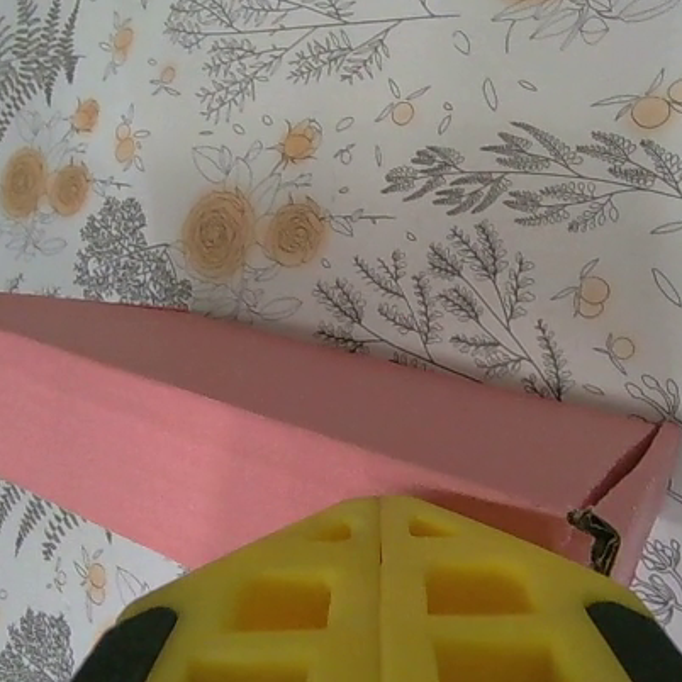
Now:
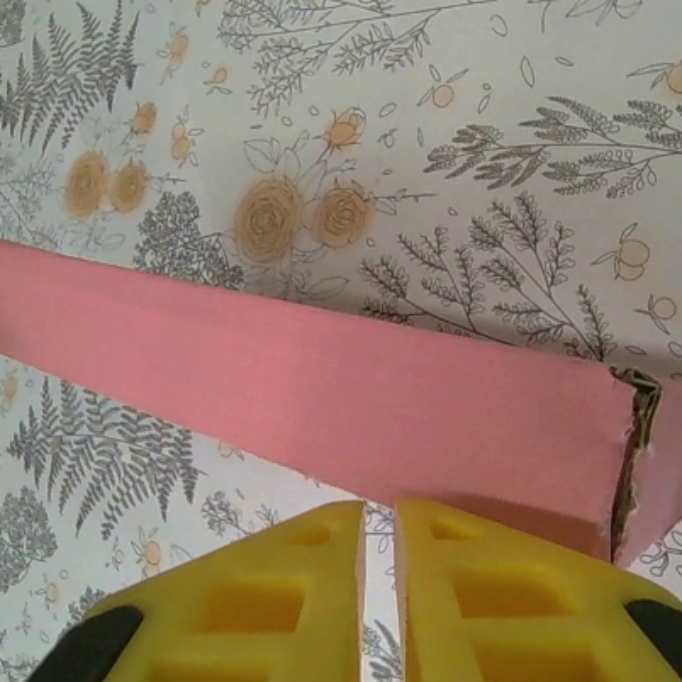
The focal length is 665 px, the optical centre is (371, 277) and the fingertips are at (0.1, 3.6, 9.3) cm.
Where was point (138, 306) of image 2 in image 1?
[59, 389]
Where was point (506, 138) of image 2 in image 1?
[467, 162]
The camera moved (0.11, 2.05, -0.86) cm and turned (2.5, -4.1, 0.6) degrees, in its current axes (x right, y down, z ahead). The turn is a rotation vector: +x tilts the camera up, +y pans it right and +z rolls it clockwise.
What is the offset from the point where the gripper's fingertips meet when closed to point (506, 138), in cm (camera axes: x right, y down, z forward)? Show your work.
Match in image 1: (467, 162)
Lens distortion: small
Corrected for the turn = (467, 162) rotated by (-2.5, 4.1, -0.6) degrees = (514, 189)
Disparity in y = 189 - 138 = 51 px
Pixels from centre = 189 - 277 = -88 px
Depth = (focal length * move down - pixels from centre * move ahead) / disparity = (665 * 2.05 - (-88) * (-0.86)) / 51 = (1363.25 - 75.68) / 51 = 1287.57 / 51 = 25.2 cm
Right of the camera = (x - centre x) * depth / focal length = (506 - 371) * 25.2 / 665 = 5.1 cm
Down from the camera = (y - centre y) * depth / focal length = (138 - 277) * 25.2 / 665 = -5.3 cm
Offset = (right, down, depth) - fingertips = (5.1, -5.3, 25.2) - (0.1, 3.6, 9.3) = (5.0, -8.9, 15.9) cm
Between the fingers? no
